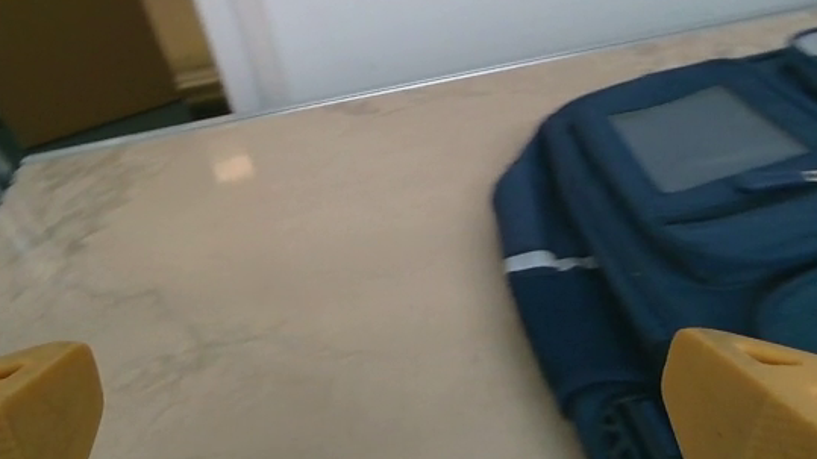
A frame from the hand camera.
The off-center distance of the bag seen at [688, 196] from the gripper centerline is 150 mm right.
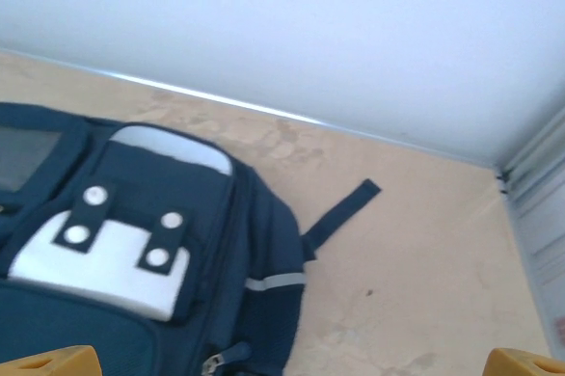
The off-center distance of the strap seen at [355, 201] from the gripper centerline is 79 mm right.
